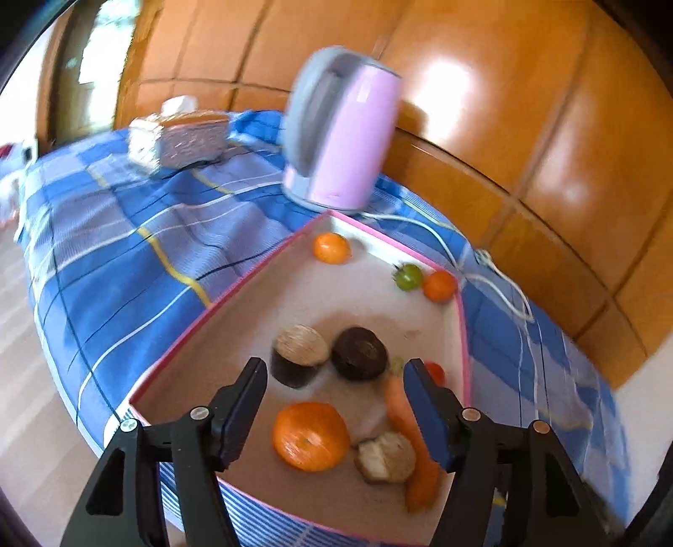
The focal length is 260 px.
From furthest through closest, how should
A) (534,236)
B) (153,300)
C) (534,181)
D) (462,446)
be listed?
1. (534,236)
2. (534,181)
3. (153,300)
4. (462,446)

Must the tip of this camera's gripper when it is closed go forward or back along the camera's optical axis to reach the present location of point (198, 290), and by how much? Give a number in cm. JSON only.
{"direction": "forward", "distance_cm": 4.9}

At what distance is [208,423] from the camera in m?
0.067

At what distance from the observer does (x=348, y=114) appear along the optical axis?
0.895ft

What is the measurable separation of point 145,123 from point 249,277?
1.183 feet

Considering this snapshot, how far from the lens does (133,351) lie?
0.430 ft

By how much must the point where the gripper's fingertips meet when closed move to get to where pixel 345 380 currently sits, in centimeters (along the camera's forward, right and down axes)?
(4.8, 0.9, 2.8)

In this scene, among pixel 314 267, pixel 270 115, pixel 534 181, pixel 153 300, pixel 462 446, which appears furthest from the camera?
pixel 270 115

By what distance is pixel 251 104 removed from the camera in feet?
1.780

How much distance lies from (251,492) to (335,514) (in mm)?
49

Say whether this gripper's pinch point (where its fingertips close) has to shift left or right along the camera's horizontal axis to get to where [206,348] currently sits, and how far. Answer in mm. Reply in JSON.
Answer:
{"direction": "left", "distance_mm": 83}

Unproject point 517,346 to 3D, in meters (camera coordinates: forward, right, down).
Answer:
(0.314, 0.278, 0.081)

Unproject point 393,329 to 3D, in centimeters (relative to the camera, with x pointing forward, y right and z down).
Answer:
(23.7, 5.5, 3.4)

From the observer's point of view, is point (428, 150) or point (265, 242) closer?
point (265, 242)

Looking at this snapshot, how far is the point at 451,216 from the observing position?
0.492m

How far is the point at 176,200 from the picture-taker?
0.262 metres

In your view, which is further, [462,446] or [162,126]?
[162,126]

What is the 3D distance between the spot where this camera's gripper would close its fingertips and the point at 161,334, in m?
0.119

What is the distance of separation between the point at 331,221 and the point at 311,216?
47mm

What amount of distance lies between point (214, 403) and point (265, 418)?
7.2 cm

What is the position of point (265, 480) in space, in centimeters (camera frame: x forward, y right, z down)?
(11.0, -3.7, 10.2)

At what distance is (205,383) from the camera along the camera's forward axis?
0.138 metres

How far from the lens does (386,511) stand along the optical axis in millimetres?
112

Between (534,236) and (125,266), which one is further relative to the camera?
(534,236)

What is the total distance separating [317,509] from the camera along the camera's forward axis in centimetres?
10.5

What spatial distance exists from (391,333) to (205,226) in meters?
0.230

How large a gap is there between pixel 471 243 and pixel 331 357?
46.0 centimetres
